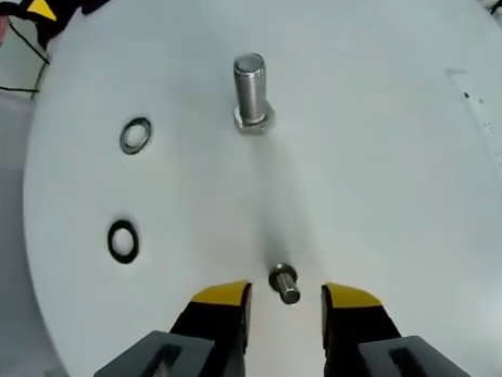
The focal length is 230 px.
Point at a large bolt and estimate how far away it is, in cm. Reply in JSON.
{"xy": [249, 95], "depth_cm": 13.4}
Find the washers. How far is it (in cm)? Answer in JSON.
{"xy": [124, 241], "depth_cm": 15.3}
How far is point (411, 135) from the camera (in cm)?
18.6
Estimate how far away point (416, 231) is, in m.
0.166
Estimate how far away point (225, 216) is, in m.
0.162
